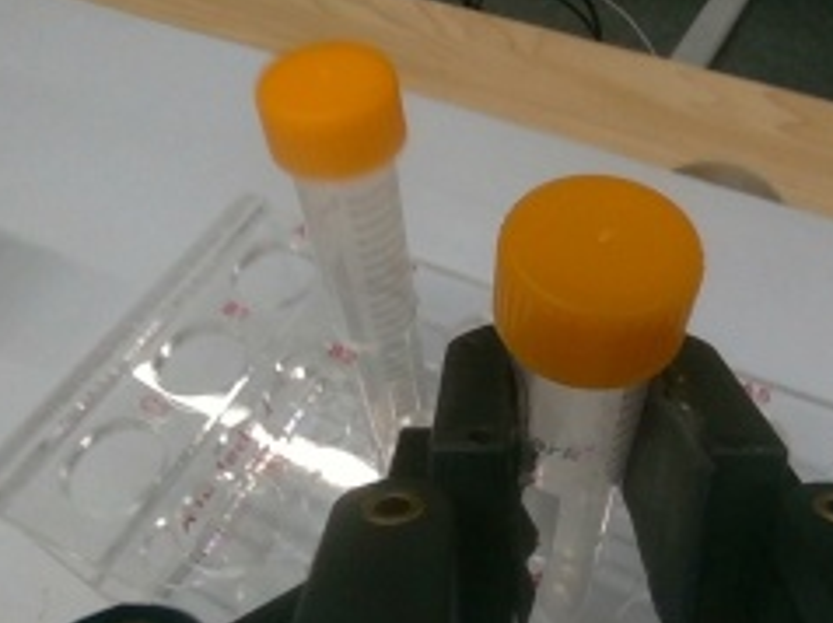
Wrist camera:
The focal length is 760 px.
1. Across, is the orange cap @ column 600, row 246 bigger than 4.2 cm? (yes/no)
No
2. Tell me how far into the scene the orange cap @ column 600, row 246 sits, measured from the camera. No need to be exact.
About 8 cm
